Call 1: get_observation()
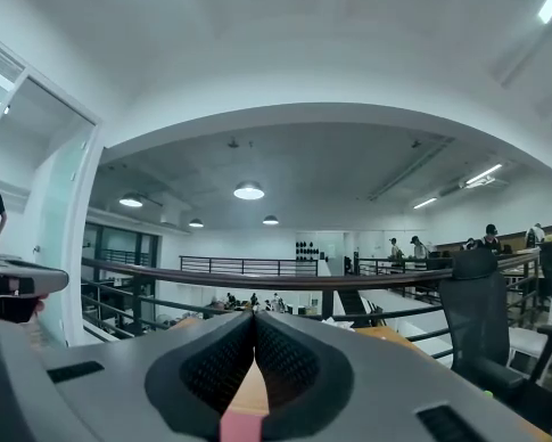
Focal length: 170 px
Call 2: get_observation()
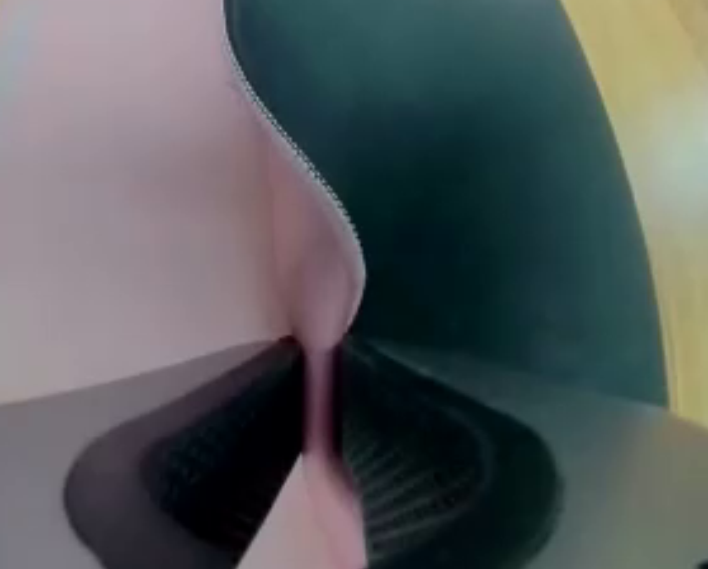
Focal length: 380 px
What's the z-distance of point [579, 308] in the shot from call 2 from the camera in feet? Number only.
0.5
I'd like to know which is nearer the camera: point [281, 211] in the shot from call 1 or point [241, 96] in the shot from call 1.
point [241, 96] in the shot from call 1
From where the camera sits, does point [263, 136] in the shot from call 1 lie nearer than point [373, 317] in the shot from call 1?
No.
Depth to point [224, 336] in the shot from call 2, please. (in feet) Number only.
0.4
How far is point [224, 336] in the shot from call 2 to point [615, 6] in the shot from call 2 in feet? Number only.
1.0
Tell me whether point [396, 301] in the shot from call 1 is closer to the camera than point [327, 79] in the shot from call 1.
No.
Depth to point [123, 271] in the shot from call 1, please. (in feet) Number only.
3.5
